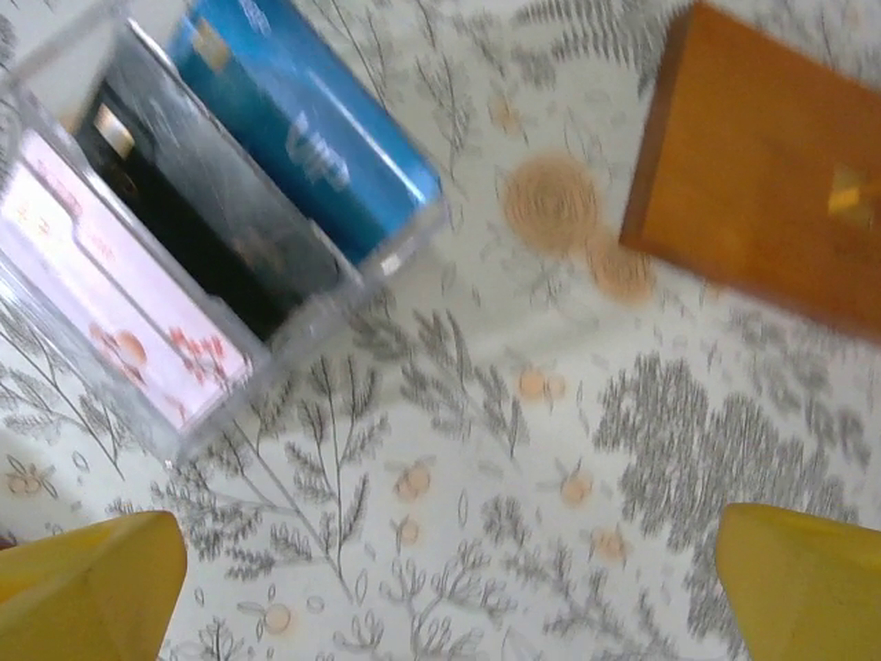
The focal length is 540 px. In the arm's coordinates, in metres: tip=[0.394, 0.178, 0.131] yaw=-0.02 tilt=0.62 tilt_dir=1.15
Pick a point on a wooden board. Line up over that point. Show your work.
Wooden board: at (753, 130)
Spot straight below the gripper: (365, 461)
Error right in the image ≈ 0.173 m
Error up in the image ≈ 0.142 m
Image right, in the arm's axes = (cos(yaw), sin(yaw)) = (cos(-0.02), sin(-0.02)) = (1.000, -0.020)
Image up, in the arm's axes = (-sin(yaw), cos(yaw)) = (0.020, 1.000)
Move = error right × image right + error up × image up = 0.173 × (1.000, -0.020) + 0.142 × (0.020, 1.000) = (0.176, 0.139) m
New position = tip + move = (0.394, 0.178) + (0.176, 0.139) = (0.570, 0.317) m
Length of the move = √(0.176² + 0.139²) = 0.224 m
Lined up before the move (within 0.02 m)? 0.224 ≥ 0.02, so no
